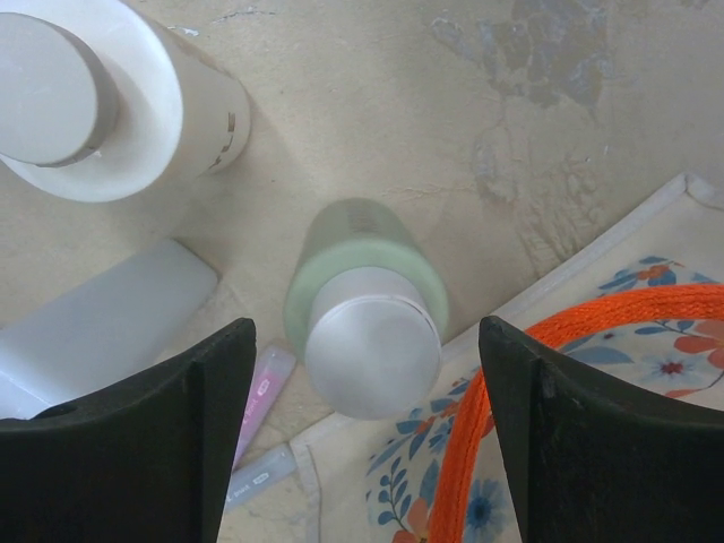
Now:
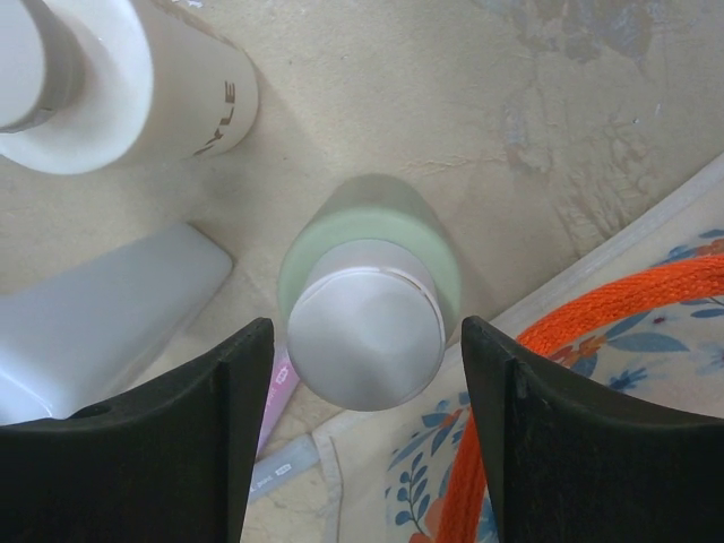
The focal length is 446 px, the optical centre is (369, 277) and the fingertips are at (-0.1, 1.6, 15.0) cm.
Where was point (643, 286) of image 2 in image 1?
[600, 311]
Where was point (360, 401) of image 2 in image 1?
[368, 411]
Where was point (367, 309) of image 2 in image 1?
[378, 332]
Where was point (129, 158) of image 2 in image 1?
[150, 187]
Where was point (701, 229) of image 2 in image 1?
[641, 255]
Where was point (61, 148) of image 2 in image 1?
[90, 179]
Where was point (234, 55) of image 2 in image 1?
[233, 86]
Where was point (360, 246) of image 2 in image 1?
[365, 273]
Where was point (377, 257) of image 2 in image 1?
[384, 285]
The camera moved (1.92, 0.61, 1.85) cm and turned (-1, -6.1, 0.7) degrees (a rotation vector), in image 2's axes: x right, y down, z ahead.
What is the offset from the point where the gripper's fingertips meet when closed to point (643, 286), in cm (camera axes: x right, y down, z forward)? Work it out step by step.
Same point in image 1: (600, 311)
Lens distortion: small
Without the rotation = (600, 311) rotated by (1, 6.1, -0.7) degrees = (664, 302)
Disparity in x = 664 − 643 = 21 px
Pixels from centre = 664 − 369 = 295 px
Depth = (focal length × move right − pixels from centre × move ahead) / disparity = (446 × 1.92 − 295 × 1.85) / 21 = (856.32 − 545.75) / 21 = 310.57 / 21 = 14.8 cm
Right of the camera = (x − centre x) × depth / focal length = (643 − 369) × 14.8 / 446 = 9.1 cm
Down from the camera = (y − centre y) × depth / focal length = (286 − 277) × 14.8 / 446 = 0.3 cm
Offset = (right, down, depth) − fingertips = (9.1, 0.3, 14.8) − (-0.1, 1.6, 15.0) = (9.2, -1.3, -0.2) cm
If I closed now, would that point be between the fingertips? no
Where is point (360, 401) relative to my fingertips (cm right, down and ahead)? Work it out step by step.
Same point in image 1: (368, 411)
Lens distortion: small
Without the rotation = (368, 411) rotated by (1, 6.1, -0.7) degrees = (417, 403)
Disparity in x = 417 − 360 = 57 px
Pixels from centre = 417 − 369 = 48 px
Depth = (focal length × move right − pixels from centre × move ahead) / disparity = (446 × 1.92 − 48 × 1.85) / 57 = (856.32 − 88.8) / 57 = 767.52 / 57 = 13.5 cm
Right of the camera = (x − centre x) × depth / focal length = (360 − 369) × 13.5 / 446 = -0.3 cm
Down from the camera = (y − centre y) × depth / focal length = (401 − 277) × 13.5 / 446 = 3.8 cm
Offset = (right, down, depth) − fingertips = (-0.3, 3.8, 13.5) − (-0.1, 1.6, 15.0) = (-0.2, 2.2, -1.5) cm
If I closed now, would that point be between the fingertips? maybe
